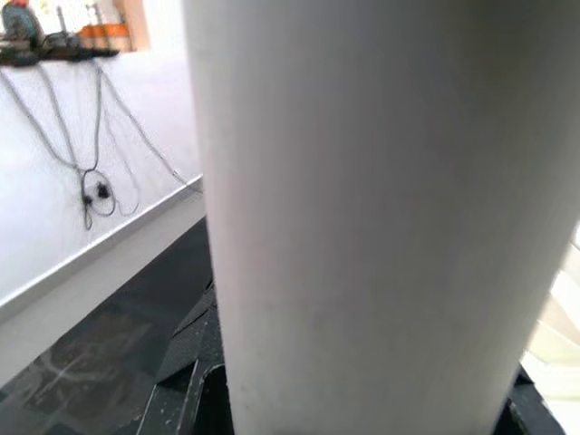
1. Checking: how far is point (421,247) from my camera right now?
~0.047 m
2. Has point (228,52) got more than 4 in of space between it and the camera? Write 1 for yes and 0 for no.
0
